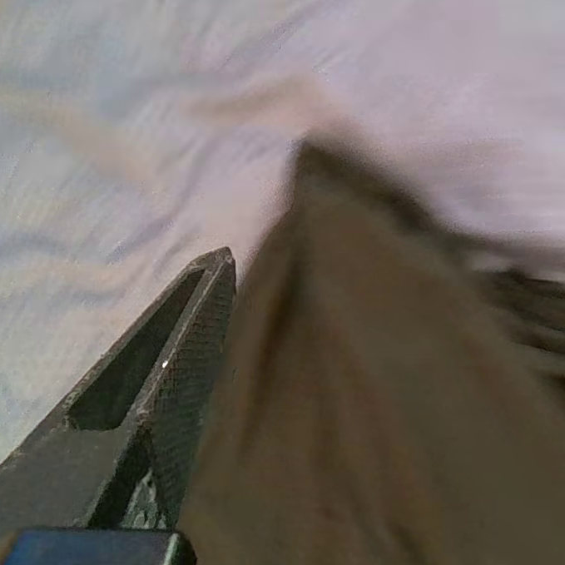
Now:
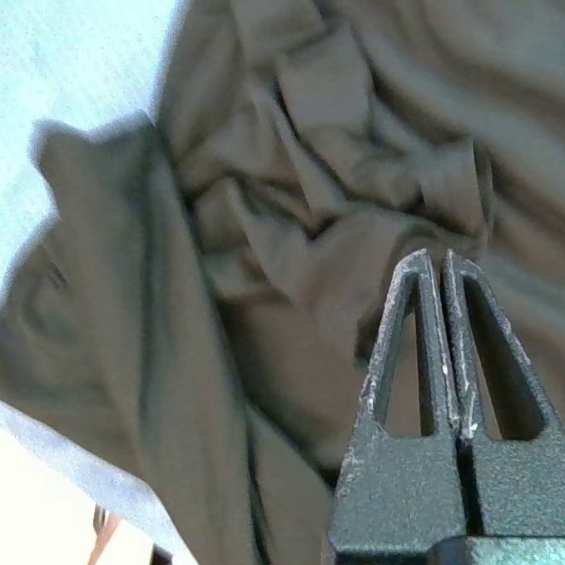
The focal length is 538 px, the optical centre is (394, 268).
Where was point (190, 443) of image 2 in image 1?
out of view
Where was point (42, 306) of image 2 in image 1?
out of view
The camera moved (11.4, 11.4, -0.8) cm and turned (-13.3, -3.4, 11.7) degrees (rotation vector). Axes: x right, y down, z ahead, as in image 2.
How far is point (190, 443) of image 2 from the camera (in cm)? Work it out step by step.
Same point in image 1: out of view, so can't triangulate
Depth ≈ 25.3 cm
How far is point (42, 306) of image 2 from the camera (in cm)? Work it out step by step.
Same point in image 1: out of view, so can't triangulate
Depth ≈ 29.7 cm
